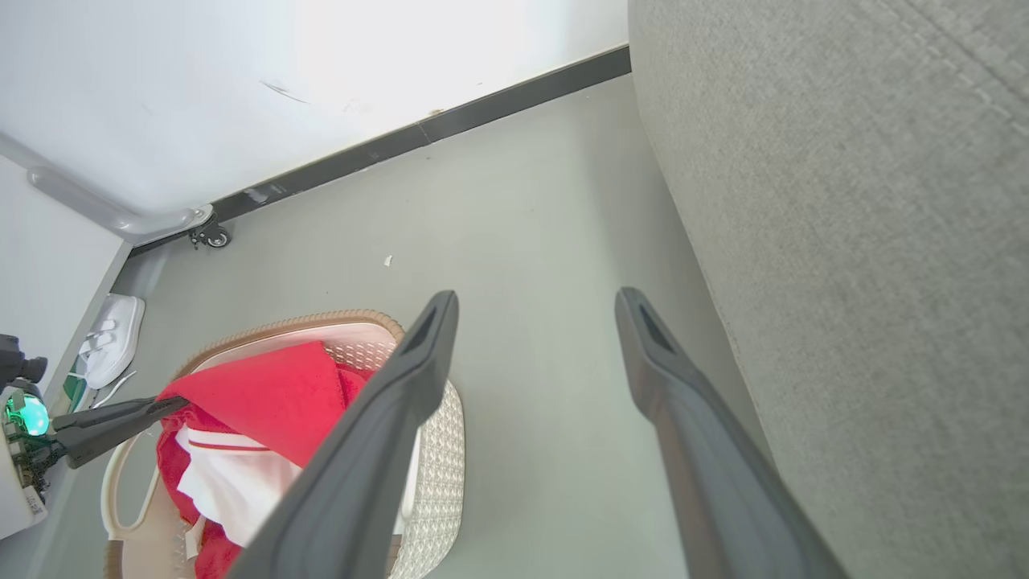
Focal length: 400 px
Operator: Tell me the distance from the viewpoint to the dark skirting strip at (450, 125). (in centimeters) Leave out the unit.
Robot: 65.3
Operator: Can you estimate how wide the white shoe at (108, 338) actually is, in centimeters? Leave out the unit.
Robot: 7.7
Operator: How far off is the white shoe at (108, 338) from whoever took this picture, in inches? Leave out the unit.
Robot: 25.3
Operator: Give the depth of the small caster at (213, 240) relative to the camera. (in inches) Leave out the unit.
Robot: 28.0
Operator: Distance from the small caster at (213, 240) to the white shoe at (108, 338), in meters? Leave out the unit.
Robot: 0.232
